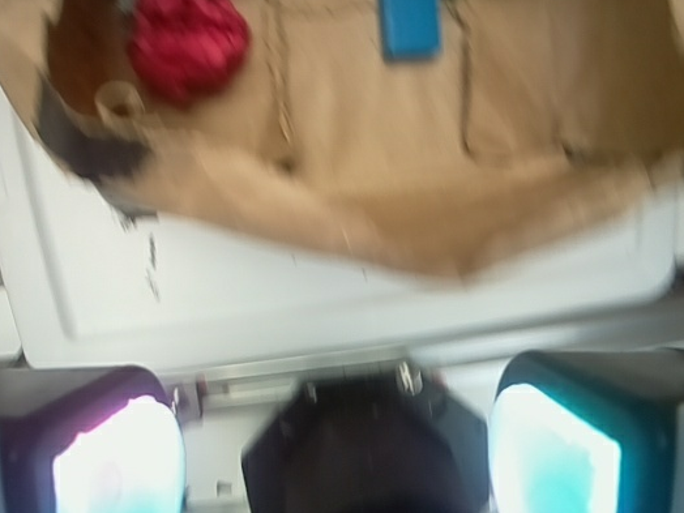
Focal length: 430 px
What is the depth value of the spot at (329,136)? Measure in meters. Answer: 0.245
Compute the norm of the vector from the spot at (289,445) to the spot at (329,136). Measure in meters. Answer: 0.171
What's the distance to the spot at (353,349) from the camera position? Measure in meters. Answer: 0.255
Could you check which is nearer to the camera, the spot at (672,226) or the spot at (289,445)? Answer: spot at (289,445)
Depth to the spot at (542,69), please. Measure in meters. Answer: 0.253
